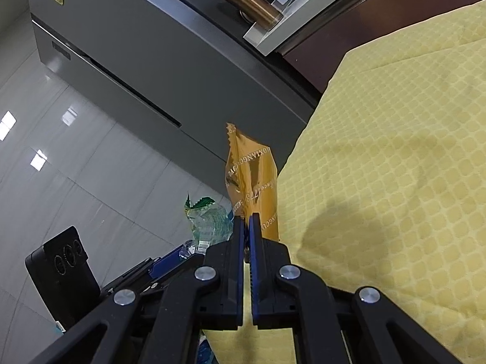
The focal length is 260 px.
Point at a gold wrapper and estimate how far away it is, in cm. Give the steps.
Pixel: (251, 173)
Edges: (225, 182), (276, 181)
Size in the image = √((276 - 225)² + (182 - 181)²) = 51 px
True size ≈ 2.7 cm
Distance from the camera = focal length × true size / size in the image = 260 × 2.7 / 51 = 13.8 cm
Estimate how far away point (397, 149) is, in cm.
18.5
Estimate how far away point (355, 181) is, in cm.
21.0
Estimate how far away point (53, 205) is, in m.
1.075
